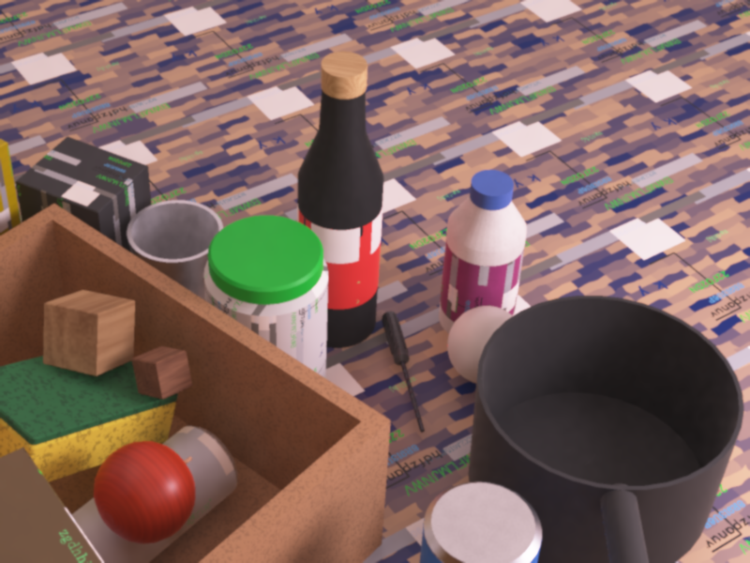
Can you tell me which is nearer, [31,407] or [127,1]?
[31,407]

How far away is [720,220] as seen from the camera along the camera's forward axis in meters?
1.19

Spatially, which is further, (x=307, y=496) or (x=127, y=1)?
(x=127, y=1)

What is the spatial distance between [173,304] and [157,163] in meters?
0.32

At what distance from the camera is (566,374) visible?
1.01m

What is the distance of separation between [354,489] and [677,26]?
740 millimetres

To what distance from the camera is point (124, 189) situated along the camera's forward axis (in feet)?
3.27

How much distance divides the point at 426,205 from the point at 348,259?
202 mm

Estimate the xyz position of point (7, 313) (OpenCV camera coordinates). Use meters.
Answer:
(-0.252, 0.022, 0.976)

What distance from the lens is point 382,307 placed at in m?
1.09

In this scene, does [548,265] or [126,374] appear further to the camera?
[548,265]

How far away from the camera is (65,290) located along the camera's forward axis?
100.9 cm

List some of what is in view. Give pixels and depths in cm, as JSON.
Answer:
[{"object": "block", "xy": [88, 332], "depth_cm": 88.6}, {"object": "pot", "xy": [606, 427], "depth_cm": 100.4}]

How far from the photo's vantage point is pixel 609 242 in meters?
1.16

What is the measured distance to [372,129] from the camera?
1.26m

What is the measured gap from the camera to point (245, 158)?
122.2 centimetres

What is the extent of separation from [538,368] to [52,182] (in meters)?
0.37

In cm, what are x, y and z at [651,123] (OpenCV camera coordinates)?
(24.9, -14.3, 128.4)
